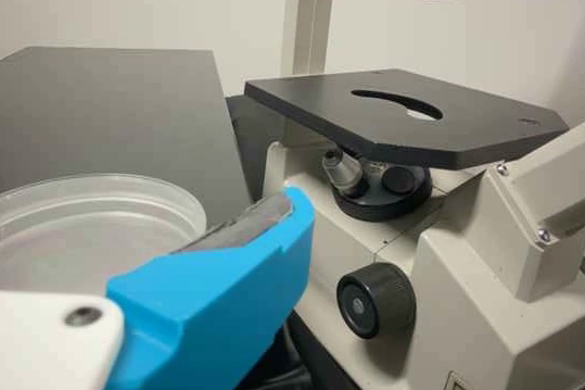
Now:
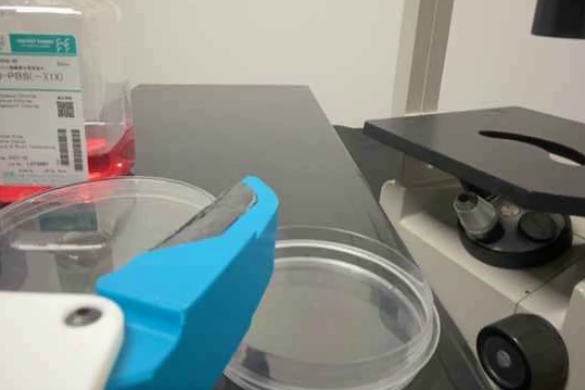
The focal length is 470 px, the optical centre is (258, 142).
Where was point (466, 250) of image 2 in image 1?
[337, 206]
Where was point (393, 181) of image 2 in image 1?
[277, 143]
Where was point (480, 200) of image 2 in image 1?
[345, 156]
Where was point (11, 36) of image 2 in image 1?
out of view
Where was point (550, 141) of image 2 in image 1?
[412, 98]
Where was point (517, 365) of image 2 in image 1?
[368, 311]
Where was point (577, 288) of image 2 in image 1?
[423, 235]
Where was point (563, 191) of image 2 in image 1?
[406, 142]
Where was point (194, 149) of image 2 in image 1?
[64, 111]
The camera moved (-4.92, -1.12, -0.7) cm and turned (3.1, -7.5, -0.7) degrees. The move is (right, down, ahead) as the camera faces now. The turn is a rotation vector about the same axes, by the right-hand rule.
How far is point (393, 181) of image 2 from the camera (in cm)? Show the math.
In image 1: (277, 143)
Lens distortion: small
Without the rotation = (277, 143) rotated by (-3.1, 7.5, 0.7) degrees = (339, 169)
Shift in x = 339 − 393 = -54 px
Pixels from centre = 339 − 258 = 81 px
Depth = (focal length × move right − pixels from centre × move ahead) ÷ shift = (470 × (-4.92) − 81 × (-0.7)) ÷ (-54) = (-2312.4 − (-56.7)) ÷ (-54) = -2255.7 ÷ (-54) = 41.8 cm
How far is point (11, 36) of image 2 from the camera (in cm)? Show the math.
In image 1: out of view, so can't triangulate
Depth ≈ 25.6 cm
